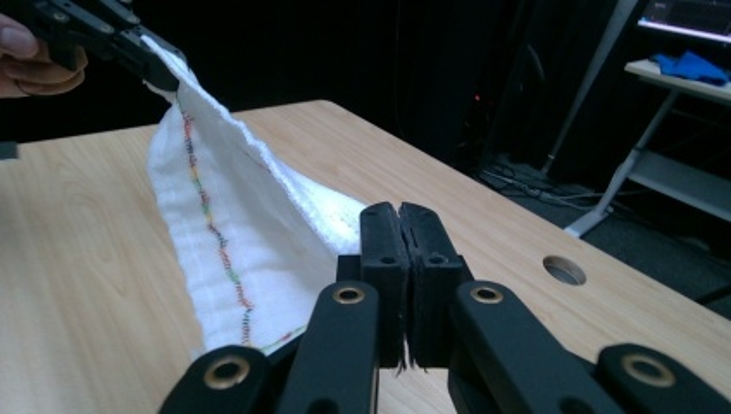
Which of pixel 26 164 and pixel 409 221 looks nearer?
pixel 409 221

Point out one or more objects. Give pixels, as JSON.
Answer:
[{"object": "cloth", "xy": [233, 226]}]

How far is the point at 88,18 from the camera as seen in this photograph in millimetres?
239

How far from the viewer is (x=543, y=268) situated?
433mm

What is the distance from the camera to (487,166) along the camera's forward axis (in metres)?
2.145

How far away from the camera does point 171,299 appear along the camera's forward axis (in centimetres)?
31.7

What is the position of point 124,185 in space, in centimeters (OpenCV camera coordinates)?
(-28.0, -2.5, 43.5)

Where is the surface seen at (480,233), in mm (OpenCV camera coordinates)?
(145, 34, 471)

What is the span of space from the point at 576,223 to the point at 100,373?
1.940 m

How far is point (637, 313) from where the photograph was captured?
397mm

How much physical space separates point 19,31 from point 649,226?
2.406 metres

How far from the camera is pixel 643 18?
1.532m

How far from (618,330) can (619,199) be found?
200.1 cm

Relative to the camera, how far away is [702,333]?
1.268 feet

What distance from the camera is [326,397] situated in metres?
0.048

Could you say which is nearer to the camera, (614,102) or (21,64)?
(21,64)

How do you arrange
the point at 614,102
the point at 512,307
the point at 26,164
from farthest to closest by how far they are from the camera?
the point at 614,102, the point at 26,164, the point at 512,307
